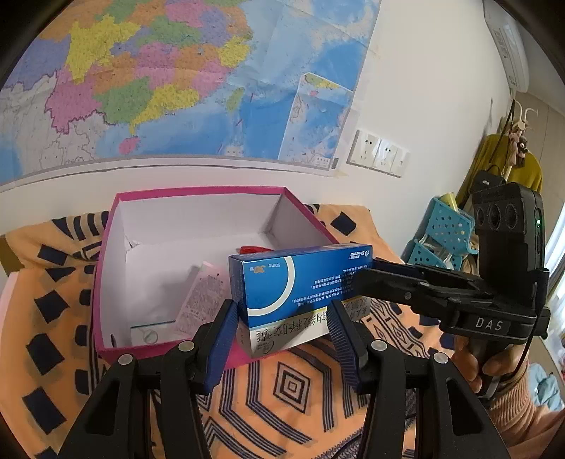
* **camera range to the pink box at [106, 282] (inches):** 6.5
* **the white carton at [283, 334] camera distance (inches):** 4.8
* **the pink box at [106, 282] → the blue carton at [300, 279] length (inches):** 7.7
* **distance camera to the orange patterned cloth at [283, 399] (inches):** 8.0
* **point [243, 260] distance from viewpoint (inches):** 4.3
* **d(the orange patterned cloth at [283, 399], the white carton at [283, 334]) (inches):** 5.8
* **estimated depth of the blue carton at [300, 279] (inches):** 4.9
* **point [112, 351] distance from lens (inches):** 4.2
